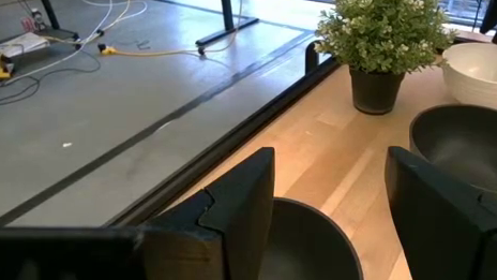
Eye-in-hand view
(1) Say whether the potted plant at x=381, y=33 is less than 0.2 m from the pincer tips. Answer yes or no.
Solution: No.
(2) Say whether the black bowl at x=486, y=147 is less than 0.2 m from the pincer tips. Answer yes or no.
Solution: No.
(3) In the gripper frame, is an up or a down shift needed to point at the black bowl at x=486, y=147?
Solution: Down.
